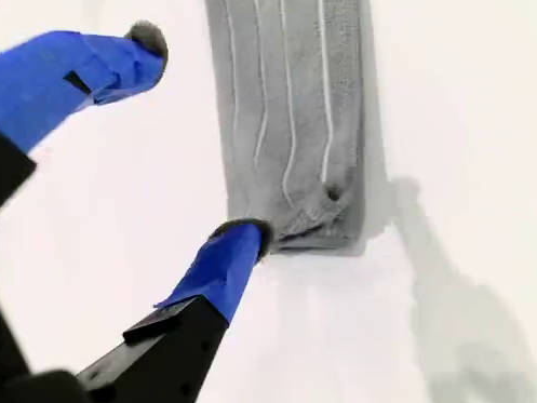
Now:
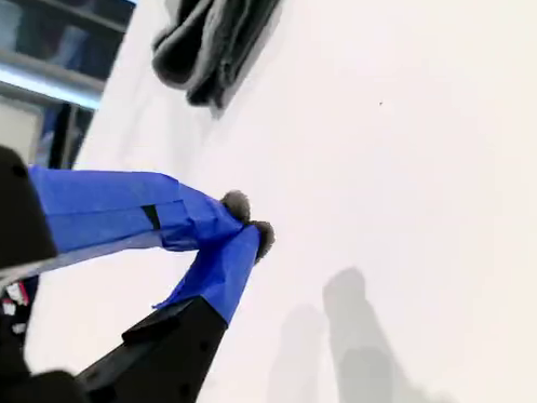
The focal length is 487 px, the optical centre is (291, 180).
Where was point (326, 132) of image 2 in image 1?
out of view
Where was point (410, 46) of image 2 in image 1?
out of view
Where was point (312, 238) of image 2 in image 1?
out of view
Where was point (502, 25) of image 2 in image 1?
out of view
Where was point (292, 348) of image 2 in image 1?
out of view
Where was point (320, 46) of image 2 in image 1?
out of view
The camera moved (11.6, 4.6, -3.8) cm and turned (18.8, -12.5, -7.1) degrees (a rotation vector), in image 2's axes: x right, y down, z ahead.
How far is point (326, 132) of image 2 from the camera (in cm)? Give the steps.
Same point in image 1: out of view, so can't triangulate
Depth by eye ≈ 16.3 cm
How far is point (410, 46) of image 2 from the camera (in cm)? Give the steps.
Same point in image 1: out of view, so can't triangulate
Depth by eye ≈ 13.9 cm
